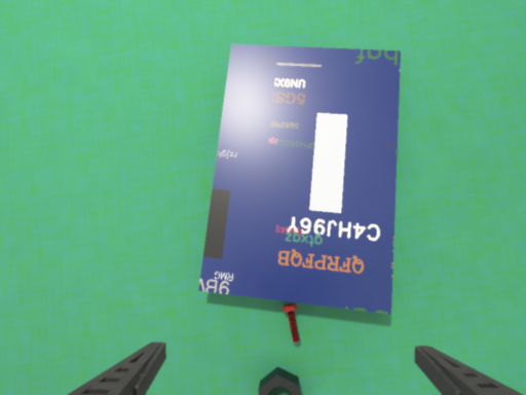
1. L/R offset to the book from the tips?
right 1.8 cm
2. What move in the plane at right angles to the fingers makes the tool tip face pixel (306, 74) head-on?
right 2.0 cm; up 14.4 cm
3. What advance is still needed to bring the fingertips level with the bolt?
around 8.0 cm
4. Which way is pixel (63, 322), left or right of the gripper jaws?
left
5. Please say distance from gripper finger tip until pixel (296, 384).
around 8.9 cm
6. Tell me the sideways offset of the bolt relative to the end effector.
right 0.8 cm
